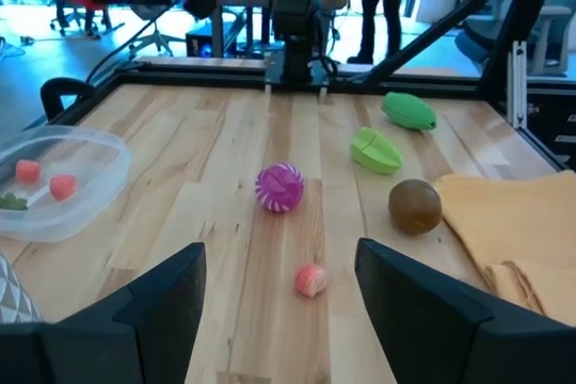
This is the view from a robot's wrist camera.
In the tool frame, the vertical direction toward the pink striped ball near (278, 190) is down.
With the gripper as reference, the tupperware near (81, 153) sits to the left.
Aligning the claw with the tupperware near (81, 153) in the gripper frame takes 9.6 in left and 2.1 in down.
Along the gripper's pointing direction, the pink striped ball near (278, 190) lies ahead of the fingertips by 10.2 in.
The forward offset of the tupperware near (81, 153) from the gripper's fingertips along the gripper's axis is 14.8 in.
